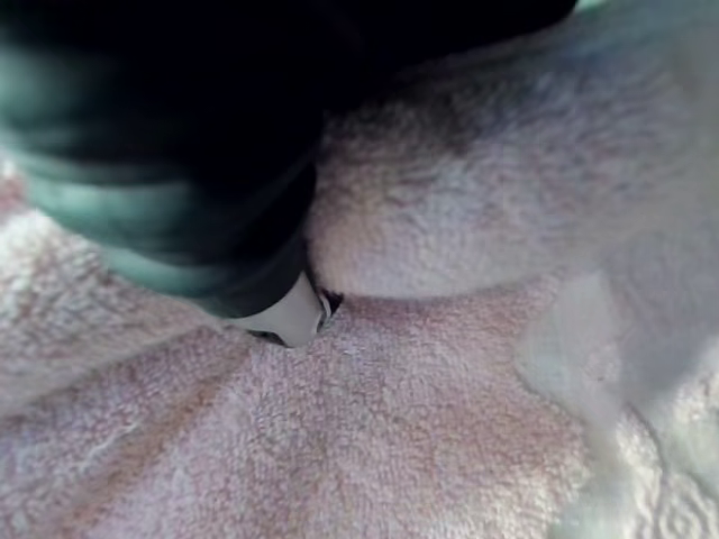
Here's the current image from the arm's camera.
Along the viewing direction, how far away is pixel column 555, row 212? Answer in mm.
It's about 95 millimeters away.
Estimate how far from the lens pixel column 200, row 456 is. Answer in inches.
Somewhere near 3.5 inches.
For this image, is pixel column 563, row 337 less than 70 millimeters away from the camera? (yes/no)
no
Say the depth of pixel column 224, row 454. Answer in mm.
Maybe 91 millimeters.
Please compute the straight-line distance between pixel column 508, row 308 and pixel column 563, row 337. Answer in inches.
They're about 0.9 inches apart.
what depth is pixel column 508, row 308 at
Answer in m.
About 0.110 meters.
